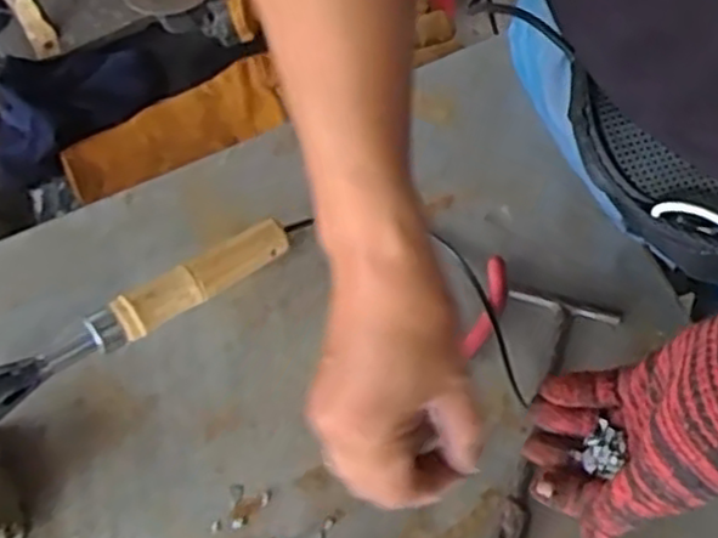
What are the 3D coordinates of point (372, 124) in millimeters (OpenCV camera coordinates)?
(8, -69, 407)

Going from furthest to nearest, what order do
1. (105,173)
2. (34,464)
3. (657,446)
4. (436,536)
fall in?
1. (105,173)
2. (34,464)
3. (436,536)
4. (657,446)

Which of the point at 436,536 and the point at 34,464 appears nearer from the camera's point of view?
the point at 436,536

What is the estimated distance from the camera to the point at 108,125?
915 mm

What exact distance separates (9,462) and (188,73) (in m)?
0.463

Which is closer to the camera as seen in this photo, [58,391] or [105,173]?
[58,391]

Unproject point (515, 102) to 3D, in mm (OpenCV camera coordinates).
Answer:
(122, -129, 643)

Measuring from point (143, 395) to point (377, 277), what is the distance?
26.3cm

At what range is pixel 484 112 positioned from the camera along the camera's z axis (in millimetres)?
646

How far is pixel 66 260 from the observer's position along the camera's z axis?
0.672m

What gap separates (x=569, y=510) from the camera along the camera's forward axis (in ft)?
1.531

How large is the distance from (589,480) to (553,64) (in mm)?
253

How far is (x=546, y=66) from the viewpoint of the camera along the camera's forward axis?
53.1 cm

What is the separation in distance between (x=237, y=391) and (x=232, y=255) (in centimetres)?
9.2

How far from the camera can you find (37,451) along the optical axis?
627mm

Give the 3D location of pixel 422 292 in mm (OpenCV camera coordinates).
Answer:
(33, 11, 422)

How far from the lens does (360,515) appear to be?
1.839 ft

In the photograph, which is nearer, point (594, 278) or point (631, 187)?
point (631, 187)

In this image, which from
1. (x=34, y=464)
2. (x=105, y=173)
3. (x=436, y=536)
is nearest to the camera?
(x=436, y=536)

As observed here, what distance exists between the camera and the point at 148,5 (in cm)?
88.0

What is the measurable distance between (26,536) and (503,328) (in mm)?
327

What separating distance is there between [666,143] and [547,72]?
0.147 m

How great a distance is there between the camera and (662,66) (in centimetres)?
35.9
